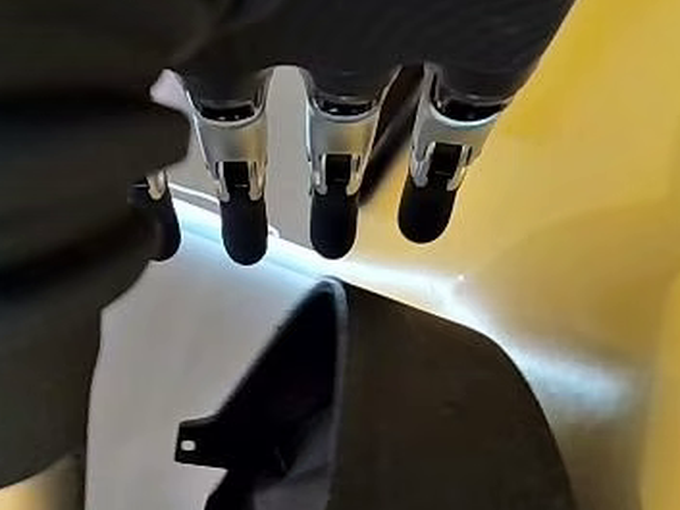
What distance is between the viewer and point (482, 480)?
11.7 centimetres

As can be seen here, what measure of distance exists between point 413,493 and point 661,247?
0.113 meters

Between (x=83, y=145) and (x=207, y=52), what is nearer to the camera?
(x=83, y=145)

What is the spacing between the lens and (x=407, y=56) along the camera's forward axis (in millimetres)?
94

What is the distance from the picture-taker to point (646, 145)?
19.9 centimetres

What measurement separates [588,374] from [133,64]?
15.4 centimetres

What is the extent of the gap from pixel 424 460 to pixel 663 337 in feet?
0.262

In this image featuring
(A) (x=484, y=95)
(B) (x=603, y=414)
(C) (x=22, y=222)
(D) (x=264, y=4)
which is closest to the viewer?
(C) (x=22, y=222)

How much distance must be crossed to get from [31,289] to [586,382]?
156mm

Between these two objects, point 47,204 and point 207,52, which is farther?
point 207,52

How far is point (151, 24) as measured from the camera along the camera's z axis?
2.24 inches

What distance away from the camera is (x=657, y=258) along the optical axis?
175 mm

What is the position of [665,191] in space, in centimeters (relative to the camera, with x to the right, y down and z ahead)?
(9.3, -1.7, 18.5)

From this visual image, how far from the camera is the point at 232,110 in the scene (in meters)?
0.132

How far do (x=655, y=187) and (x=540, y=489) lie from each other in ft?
0.352

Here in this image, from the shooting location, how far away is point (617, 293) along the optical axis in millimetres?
182

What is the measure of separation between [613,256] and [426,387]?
96 mm

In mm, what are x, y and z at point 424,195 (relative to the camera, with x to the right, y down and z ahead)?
(22, -15, 163)

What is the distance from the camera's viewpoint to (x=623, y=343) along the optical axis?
0.170 meters

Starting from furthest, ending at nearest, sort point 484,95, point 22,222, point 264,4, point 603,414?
point 603,414 → point 484,95 → point 264,4 → point 22,222

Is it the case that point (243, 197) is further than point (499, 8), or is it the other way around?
point (243, 197)

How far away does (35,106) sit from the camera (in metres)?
0.052

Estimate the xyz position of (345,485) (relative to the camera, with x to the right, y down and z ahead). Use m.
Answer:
(0.001, 0.040, 0.102)
